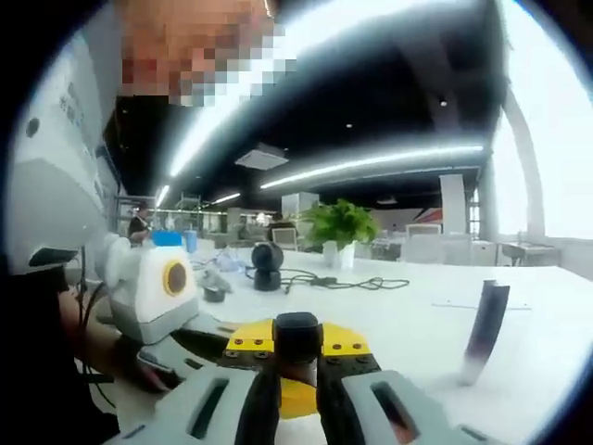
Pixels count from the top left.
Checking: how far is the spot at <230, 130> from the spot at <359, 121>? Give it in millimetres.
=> Best guess: 2176 millimetres.
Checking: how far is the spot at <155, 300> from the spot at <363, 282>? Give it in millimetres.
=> Best guess: 610 millimetres.
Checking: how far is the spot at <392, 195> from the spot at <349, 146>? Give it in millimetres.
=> Best guess: 2192 millimetres.
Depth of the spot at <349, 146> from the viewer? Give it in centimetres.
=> Maybe 344.0 centimetres.
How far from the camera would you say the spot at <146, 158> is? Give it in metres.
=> It's roughly 3.191 metres from the lens.
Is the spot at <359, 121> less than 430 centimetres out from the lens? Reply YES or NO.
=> YES.
